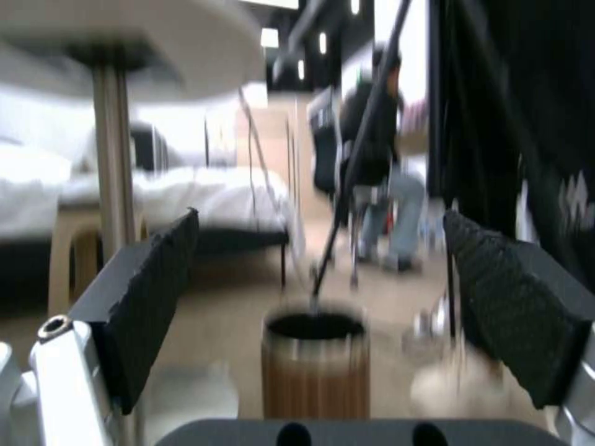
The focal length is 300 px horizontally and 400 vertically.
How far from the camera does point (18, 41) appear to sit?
20.63 inches

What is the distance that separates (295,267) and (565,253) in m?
1.372

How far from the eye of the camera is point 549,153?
53.1 cm

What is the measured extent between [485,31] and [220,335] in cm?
117.6

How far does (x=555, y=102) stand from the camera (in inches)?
20.15

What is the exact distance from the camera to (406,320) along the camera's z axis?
1.428 m

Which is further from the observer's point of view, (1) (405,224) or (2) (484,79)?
(1) (405,224)

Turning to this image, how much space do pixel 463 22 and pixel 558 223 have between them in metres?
0.338

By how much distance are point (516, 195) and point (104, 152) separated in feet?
2.832

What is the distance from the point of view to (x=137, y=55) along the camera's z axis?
584 mm

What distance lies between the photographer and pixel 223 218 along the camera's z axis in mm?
1675

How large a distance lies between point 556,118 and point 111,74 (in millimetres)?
857

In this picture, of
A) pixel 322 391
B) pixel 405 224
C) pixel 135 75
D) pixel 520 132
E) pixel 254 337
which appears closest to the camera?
pixel 322 391

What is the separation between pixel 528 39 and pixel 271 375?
0.625 meters

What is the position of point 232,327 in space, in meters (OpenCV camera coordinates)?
(-0.299, 0.356, 1.356)

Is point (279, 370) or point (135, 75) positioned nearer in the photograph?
point (279, 370)

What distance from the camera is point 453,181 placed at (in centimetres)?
65.1

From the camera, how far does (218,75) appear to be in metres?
0.696

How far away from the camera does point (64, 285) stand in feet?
3.705

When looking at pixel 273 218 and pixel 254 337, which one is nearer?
pixel 254 337

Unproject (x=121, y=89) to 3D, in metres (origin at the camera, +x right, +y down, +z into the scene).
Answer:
(-0.398, -0.223, 0.671)

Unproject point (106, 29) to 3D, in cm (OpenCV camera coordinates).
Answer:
(-32.7, -24.6, 50.7)

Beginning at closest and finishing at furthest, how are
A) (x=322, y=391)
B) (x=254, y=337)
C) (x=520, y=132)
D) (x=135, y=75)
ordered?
(x=322, y=391) → (x=520, y=132) → (x=135, y=75) → (x=254, y=337)
